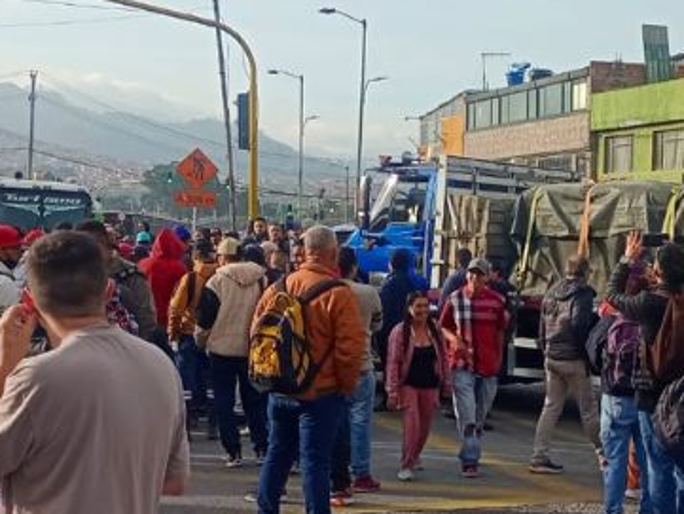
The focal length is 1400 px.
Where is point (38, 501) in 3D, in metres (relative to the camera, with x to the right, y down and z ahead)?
(-0.74, 0.60, 3.52)

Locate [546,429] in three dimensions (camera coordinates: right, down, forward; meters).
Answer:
(1.57, 1.32, 10.67)

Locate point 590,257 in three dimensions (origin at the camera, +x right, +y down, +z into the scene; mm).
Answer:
(2608, 2, 14552)

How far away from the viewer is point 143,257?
1595 centimetres

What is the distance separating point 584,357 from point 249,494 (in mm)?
2631

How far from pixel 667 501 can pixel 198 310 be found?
4035 mm

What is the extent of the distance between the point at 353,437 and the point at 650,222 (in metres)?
5.08

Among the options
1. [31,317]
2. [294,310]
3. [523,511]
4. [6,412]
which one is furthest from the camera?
[523,511]

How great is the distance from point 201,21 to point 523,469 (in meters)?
12.0

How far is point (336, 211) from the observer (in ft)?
235

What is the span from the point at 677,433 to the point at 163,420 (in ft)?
14.0

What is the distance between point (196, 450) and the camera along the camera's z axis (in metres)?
11.7

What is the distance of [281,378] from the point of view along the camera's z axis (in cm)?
760

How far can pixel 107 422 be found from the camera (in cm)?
352

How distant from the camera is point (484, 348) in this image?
10947 mm

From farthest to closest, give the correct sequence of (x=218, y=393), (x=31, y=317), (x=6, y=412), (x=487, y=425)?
(x=487, y=425), (x=218, y=393), (x=31, y=317), (x=6, y=412)

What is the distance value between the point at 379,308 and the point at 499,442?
2.49 metres

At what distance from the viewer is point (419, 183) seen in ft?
72.2

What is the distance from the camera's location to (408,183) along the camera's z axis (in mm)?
21952

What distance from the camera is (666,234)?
43.9 ft

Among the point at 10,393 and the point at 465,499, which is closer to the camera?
the point at 10,393

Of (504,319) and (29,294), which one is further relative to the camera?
(504,319)

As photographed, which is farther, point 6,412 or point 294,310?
point 294,310
